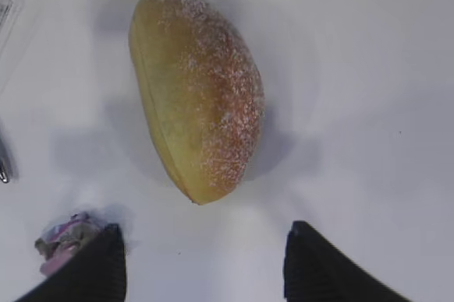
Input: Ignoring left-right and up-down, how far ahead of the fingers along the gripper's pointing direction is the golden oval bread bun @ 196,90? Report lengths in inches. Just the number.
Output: 3
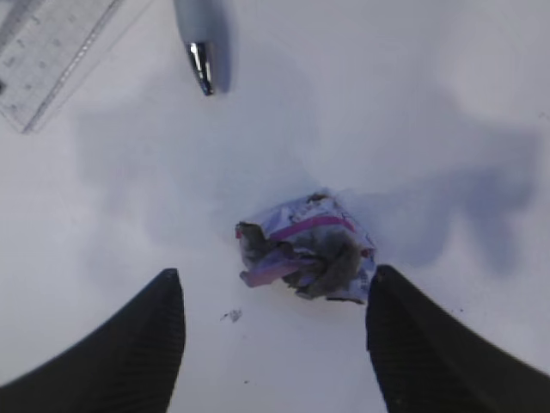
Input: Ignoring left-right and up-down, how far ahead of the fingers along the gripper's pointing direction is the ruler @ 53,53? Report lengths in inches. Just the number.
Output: 2
